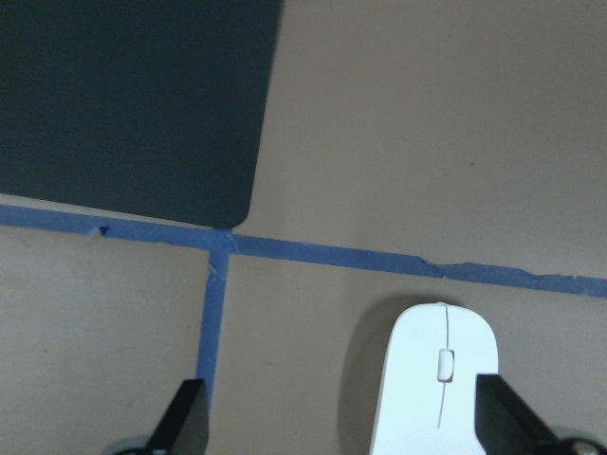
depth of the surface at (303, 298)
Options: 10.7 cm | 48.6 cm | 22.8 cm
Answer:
22.8 cm
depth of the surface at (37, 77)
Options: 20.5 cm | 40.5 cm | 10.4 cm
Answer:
20.5 cm
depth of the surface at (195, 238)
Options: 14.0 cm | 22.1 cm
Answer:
22.1 cm
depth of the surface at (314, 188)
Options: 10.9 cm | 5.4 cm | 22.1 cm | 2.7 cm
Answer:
22.1 cm
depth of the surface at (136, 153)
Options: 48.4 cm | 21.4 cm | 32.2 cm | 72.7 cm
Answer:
21.4 cm
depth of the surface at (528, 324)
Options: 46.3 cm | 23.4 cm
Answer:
23.4 cm
